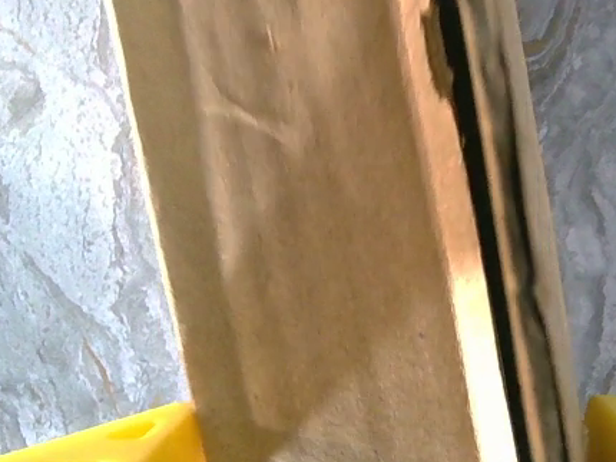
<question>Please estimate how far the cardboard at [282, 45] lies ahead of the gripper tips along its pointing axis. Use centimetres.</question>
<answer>1.2 centimetres</answer>
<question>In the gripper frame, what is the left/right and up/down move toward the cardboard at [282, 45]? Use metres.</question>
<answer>left by 0.016 metres, up by 0.060 metres</answer>
